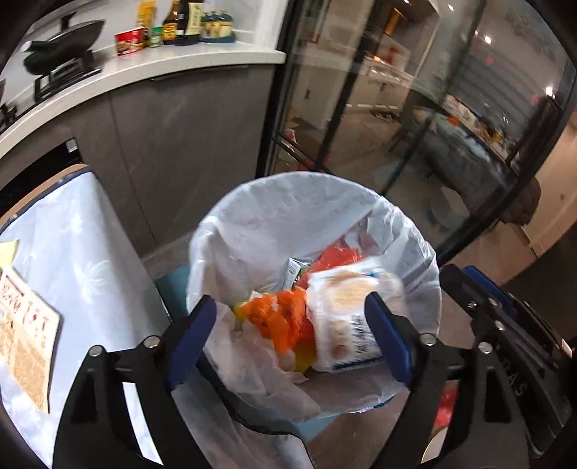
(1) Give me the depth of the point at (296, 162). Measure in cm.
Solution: 80.9 cm
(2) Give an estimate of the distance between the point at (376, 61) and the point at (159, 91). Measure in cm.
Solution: 55.4 cm
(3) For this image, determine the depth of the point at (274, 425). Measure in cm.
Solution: 28.7 cm
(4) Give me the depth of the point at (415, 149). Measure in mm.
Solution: 458 mm
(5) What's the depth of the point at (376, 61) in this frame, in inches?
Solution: 15.6 in
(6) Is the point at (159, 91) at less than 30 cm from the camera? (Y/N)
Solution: N
